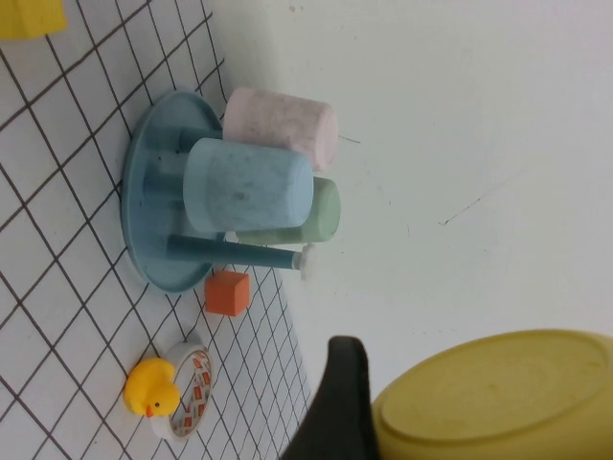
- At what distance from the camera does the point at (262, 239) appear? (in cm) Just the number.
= 50.3
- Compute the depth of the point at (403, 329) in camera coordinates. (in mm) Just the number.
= 784
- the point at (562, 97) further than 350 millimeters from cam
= Yes.
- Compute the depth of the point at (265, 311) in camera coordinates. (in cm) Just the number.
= 73.8
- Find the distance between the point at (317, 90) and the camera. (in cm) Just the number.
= 61.1
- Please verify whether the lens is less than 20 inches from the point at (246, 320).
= No.
